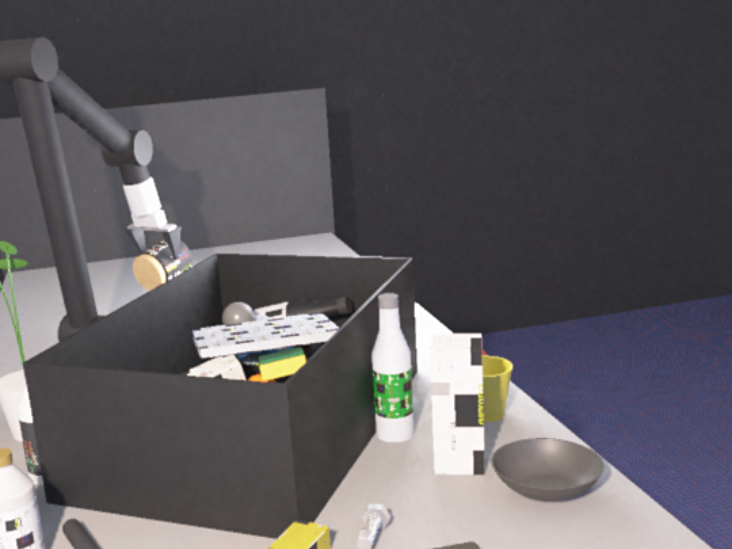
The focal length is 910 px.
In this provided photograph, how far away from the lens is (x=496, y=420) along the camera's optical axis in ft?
4.906

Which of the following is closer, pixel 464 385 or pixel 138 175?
pixel 464 385

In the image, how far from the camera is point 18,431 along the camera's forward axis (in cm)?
149.1

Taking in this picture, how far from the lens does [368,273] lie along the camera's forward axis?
168.8 centimetres

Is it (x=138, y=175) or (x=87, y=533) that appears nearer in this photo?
(x=87, y=533)

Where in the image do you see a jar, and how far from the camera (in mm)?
[160,265], 1852 mm

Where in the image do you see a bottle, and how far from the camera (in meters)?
(392,376), 1.407 meters

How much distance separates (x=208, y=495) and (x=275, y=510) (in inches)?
3.86

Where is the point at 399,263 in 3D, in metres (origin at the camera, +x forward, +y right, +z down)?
(1.664, 0.060, -0.020)

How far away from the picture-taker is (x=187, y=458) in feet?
3.902

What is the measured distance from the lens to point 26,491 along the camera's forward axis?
1.099m

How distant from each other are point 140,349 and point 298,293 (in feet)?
1.154

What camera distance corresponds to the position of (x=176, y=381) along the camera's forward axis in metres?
1.160

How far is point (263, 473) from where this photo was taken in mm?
1158

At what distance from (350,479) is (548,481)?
0.913 feet

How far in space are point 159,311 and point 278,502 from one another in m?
0.531

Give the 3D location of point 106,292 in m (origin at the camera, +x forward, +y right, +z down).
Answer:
(2.360, -0.685, 0.046)

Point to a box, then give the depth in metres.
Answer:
(457, 403), 1.297 metres

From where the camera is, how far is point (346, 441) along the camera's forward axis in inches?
52.50
